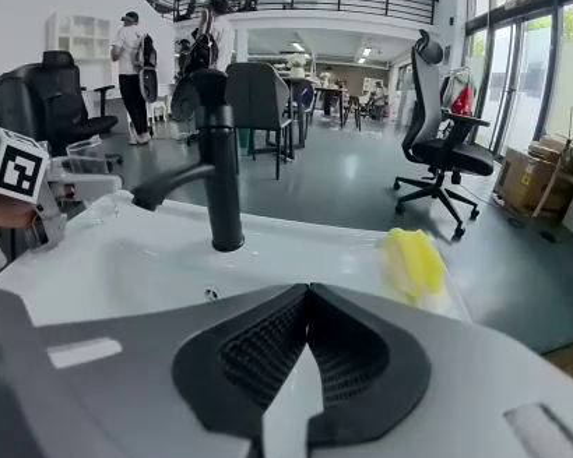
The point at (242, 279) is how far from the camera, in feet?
About 0.9 ft.
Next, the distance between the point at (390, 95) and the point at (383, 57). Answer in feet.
About 3.5 ft.
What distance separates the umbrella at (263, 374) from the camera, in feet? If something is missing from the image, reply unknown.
unknown
